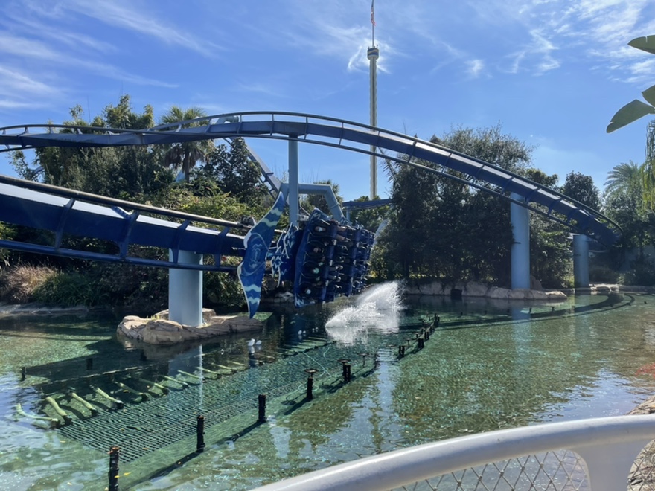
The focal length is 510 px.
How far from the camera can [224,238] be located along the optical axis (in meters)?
13.7

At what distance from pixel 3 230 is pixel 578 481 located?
2703 cm

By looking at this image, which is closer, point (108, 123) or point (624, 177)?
point (108, 123)

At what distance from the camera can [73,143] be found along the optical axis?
2262 cm

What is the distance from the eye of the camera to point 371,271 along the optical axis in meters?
32.5

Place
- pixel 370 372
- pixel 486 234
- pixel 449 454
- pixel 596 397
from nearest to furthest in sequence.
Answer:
pixel 449 454 < pixel 596 397 < pixel 370 372 < pixel 486 234

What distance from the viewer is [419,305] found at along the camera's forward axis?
77.7ft

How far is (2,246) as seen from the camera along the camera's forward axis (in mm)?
9648

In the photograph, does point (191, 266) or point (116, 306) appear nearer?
point (191, 266)

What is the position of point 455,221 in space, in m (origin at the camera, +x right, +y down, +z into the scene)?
(7.31, -1.38, 29.02)

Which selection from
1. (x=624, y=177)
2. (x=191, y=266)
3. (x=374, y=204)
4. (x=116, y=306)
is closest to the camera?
(x=191, y=266)

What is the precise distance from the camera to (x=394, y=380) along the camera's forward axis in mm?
9391

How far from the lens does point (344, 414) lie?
7.48 m

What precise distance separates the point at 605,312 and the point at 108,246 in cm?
2161

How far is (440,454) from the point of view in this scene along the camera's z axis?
163 centimetres

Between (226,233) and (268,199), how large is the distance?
19.8 m

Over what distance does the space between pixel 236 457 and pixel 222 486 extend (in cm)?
74

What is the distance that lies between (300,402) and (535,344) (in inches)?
297

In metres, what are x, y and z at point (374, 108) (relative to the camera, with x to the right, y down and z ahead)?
(7.28, -21.38, 79.81)

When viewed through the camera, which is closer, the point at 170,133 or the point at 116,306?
the point at 170,133

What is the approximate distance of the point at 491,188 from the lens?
28359mm

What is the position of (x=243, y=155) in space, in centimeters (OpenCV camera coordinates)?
(-553, -587, 3334)

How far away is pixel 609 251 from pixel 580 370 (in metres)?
32.0
